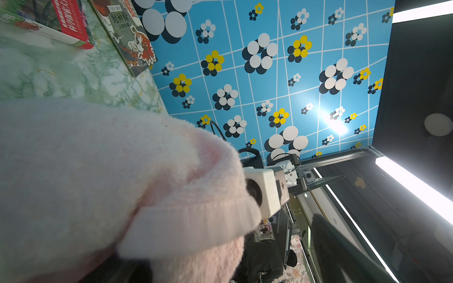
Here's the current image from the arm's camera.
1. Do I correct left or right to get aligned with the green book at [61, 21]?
left
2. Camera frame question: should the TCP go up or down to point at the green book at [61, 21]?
up
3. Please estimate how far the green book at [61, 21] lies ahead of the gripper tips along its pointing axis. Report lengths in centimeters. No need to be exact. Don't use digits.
twenty-six centimetres
